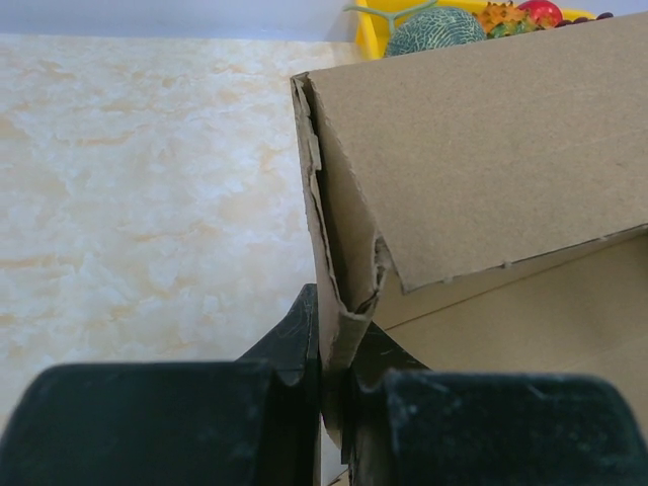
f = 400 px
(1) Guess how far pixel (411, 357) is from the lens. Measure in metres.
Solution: It's about 0.082 metres away.
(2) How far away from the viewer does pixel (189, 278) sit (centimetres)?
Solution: About 34.9 centimetres.
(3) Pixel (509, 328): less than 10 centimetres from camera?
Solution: no
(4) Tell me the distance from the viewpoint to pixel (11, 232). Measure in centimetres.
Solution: Roughly 34.7 centimetres.
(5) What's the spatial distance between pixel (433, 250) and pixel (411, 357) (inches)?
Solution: My estimate is 1.0 inches.
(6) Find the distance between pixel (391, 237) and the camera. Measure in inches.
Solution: That's 2.8 inches.
